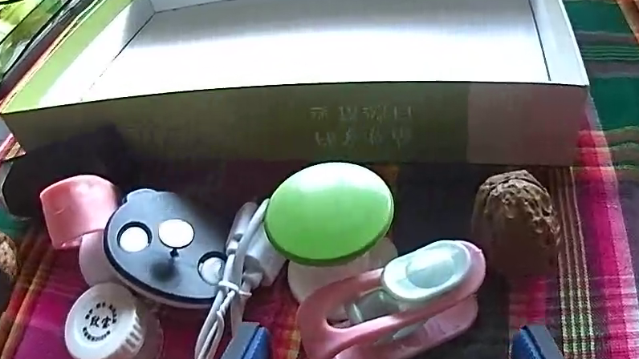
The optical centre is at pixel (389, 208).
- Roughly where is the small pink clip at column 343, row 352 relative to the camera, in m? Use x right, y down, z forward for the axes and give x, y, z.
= -0.011, 0.035, 0.117
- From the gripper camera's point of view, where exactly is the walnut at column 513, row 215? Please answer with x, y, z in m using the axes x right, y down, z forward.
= 0.032, 0.002, 0.122
